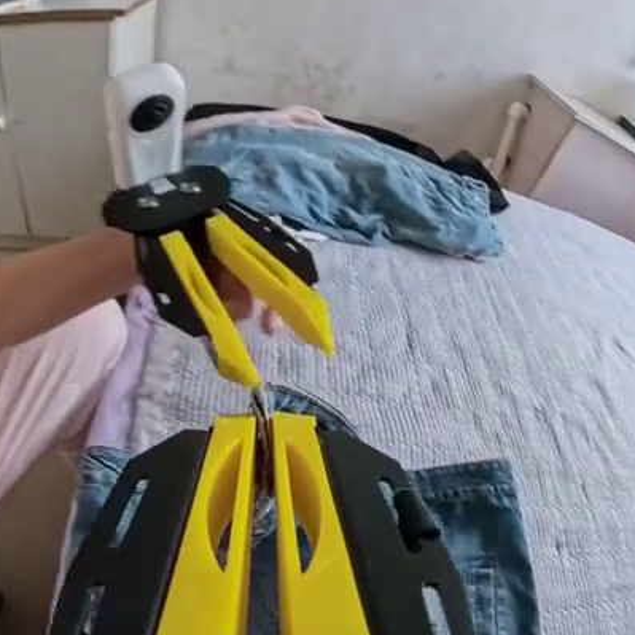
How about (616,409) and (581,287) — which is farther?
(581,287)

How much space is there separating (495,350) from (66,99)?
113.4 cm

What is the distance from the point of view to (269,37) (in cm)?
138.2

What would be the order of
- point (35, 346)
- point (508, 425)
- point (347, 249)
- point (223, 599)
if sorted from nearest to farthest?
point (223, 599) < point (35, 346) < point (508, 425) < point (347, 249)

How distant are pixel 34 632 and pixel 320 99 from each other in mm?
1780

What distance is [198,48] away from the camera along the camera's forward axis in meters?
1.371

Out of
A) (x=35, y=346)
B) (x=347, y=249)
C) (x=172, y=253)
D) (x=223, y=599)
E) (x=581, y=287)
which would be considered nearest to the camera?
(x=223, y=599)

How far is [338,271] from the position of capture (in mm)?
765

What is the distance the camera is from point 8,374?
43.3 centimetres

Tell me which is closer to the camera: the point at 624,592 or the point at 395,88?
the point at 624,592

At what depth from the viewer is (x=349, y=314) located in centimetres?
70.0

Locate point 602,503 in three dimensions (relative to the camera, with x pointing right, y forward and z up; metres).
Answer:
(0.468, 0.598, -0.271)

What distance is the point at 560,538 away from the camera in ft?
1.749

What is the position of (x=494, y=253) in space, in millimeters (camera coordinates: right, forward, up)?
(389, 962, 150)

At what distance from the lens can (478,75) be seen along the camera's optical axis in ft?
4.921

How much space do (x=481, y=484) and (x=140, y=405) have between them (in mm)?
422

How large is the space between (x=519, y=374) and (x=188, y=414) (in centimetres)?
55.5

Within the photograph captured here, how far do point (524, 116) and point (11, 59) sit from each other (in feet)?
5.287

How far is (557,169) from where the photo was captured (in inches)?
55.04

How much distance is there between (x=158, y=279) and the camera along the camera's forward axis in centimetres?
21.8

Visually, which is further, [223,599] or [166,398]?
[166,398]

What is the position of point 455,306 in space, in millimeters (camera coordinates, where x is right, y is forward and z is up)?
(251, 804, 26)

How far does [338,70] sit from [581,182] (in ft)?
2.999
